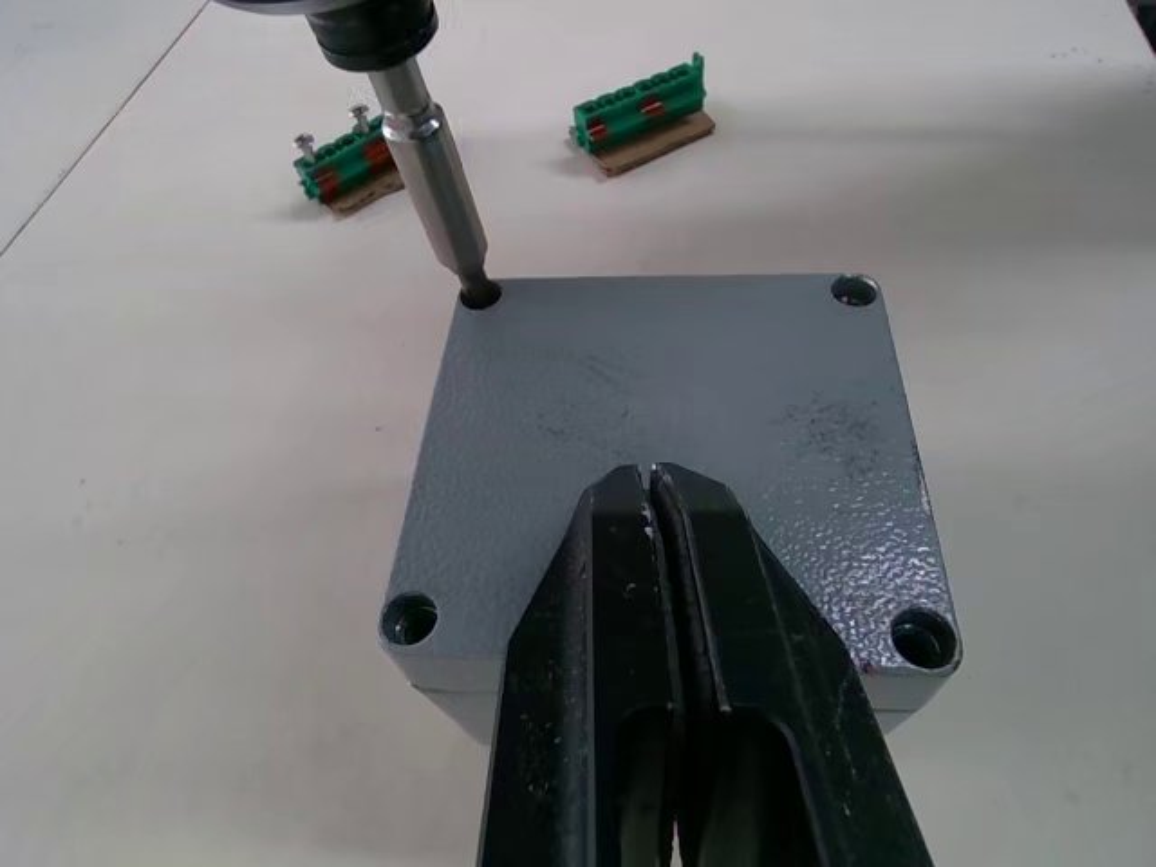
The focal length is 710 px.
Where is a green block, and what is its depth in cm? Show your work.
Location: (672, 94)
Endpoints: (572, 136), (701, 80)
Size in the image = sqrt((701 - 572)^2 + (136 - 80)^2) = 141 px
True size ≈ 4.7 cm
Depth = focal length * true size / size in the image = 710 * 4.7 / 141 = 23.7 cm
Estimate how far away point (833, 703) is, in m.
0.061
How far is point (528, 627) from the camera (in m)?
0.068
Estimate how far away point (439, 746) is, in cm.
14.3
